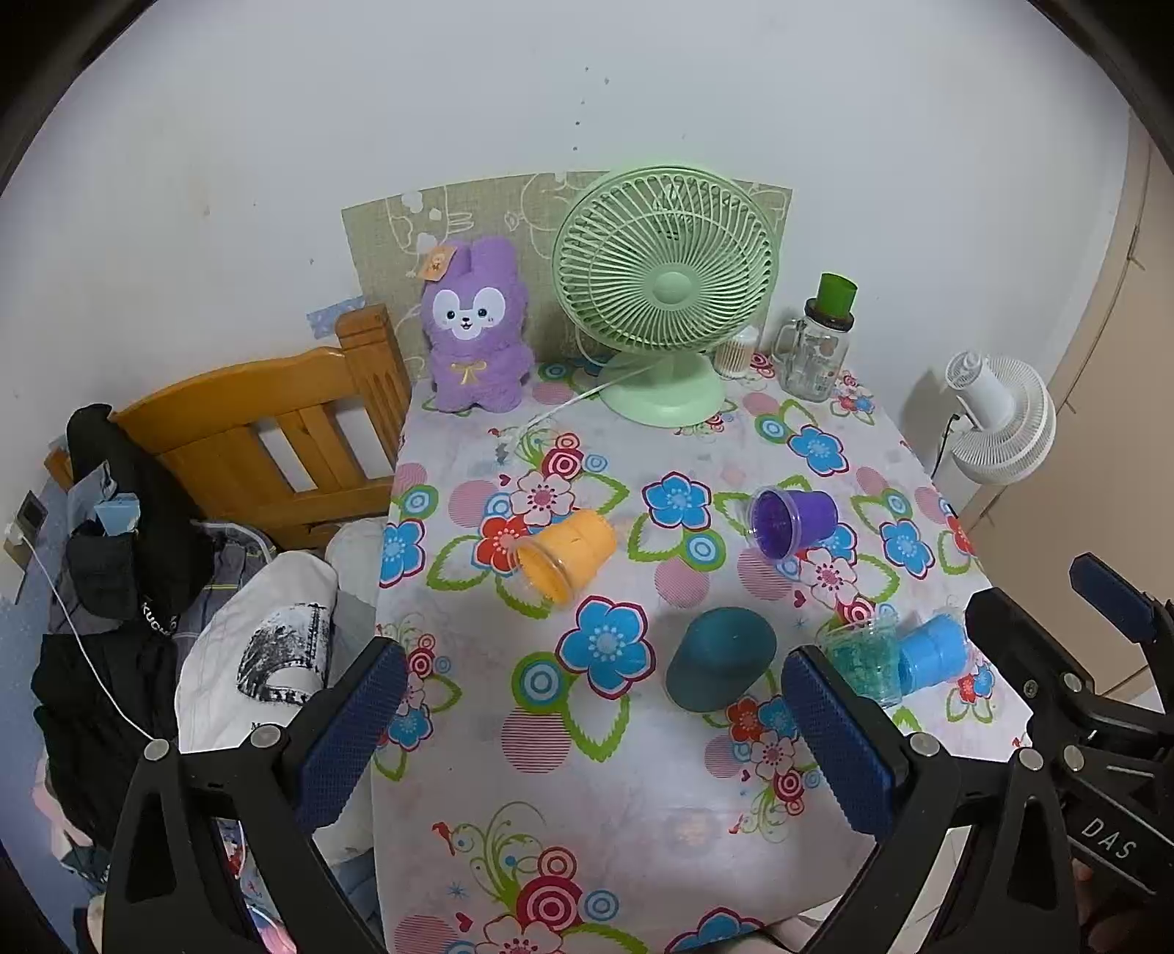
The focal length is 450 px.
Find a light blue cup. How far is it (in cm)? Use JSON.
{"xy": [930, 652], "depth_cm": 30.9}
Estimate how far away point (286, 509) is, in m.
0.742
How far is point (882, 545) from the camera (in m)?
0.448
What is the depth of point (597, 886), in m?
0.260
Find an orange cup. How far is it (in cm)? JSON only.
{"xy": [567, 556], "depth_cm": 37.2}
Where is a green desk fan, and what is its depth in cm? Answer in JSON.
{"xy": [665, 294], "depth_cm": 37.4}
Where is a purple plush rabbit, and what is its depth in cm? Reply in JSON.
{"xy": [478, 331], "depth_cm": 50.2}
